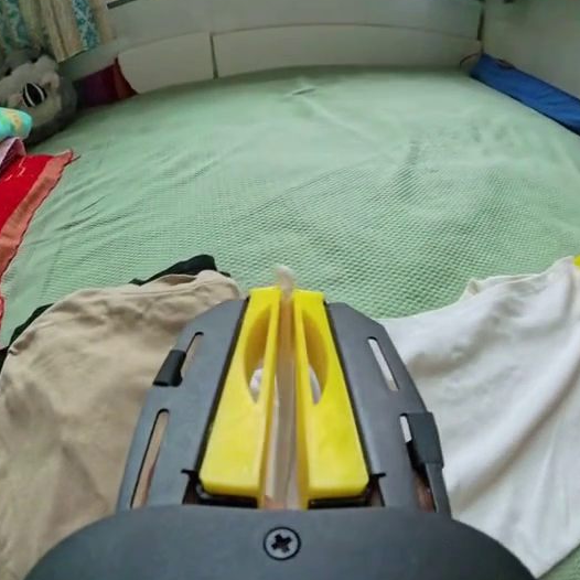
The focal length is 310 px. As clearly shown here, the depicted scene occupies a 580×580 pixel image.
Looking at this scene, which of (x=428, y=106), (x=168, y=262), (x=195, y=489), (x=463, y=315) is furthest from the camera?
(x=428, y=106)

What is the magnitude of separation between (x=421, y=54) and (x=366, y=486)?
5.464 feet

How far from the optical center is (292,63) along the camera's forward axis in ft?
3.616

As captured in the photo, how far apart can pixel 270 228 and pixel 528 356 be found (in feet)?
1.164

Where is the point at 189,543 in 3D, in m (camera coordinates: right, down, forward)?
(-0.018, 0.045, 0.043)

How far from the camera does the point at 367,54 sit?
43.65 inches

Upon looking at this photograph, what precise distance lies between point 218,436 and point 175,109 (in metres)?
1.034

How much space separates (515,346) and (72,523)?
435 mm

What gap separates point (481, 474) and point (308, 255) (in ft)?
0.989

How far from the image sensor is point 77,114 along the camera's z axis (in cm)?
97.9

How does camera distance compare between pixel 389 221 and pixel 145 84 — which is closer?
pixel 389 221

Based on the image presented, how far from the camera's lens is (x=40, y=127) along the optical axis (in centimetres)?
81.3

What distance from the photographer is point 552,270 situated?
0.340m

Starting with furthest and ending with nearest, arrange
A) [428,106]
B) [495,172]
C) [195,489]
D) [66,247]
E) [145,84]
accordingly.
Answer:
[145,84], [428,106], [495,172], [66,247], [195,489]

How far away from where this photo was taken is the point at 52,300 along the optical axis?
0.370 m

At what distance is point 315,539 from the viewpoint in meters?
0.044

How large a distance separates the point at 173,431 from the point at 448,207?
18.97 inches

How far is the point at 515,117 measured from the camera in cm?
75.6

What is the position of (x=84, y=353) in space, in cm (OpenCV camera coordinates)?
(-16.8, 5.0, 21.6)

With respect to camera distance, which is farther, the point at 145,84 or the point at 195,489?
the point at 145,84

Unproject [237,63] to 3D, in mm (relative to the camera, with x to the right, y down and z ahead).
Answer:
(-212, -927, 1065)

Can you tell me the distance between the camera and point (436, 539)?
43 millimetres

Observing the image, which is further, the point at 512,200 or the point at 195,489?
the point at 512,200
